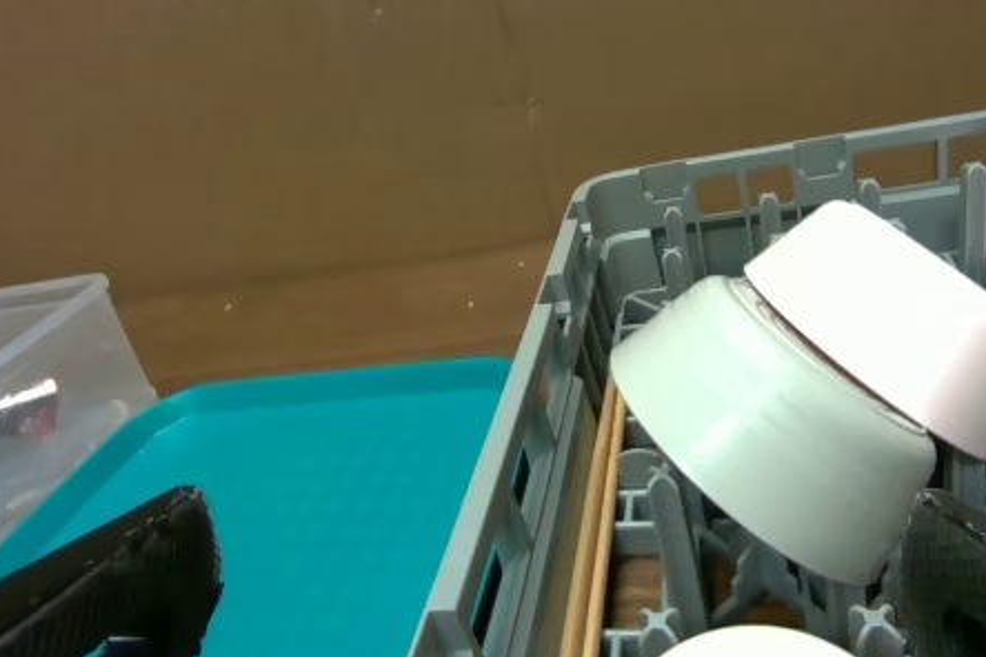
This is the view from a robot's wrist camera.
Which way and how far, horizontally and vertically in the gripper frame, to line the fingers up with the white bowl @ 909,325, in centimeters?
right: 11.9 centimetres, down: 4.8 centimetres
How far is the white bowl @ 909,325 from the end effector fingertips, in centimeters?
19.0 centimetres
